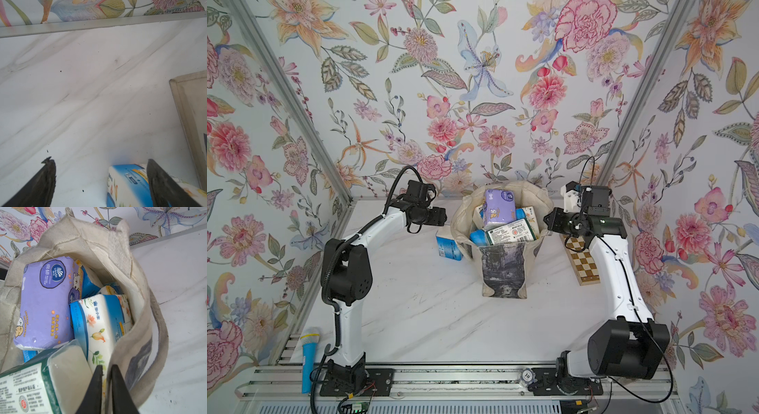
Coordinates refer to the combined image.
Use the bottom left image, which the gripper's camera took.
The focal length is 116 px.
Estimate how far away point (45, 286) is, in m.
0.17
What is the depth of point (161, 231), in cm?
41.5
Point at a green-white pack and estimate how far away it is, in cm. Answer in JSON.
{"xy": [25, 388], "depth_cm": 12.1}
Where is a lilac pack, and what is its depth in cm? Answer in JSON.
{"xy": [46, 307], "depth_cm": 16.7}
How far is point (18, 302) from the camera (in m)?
0.24
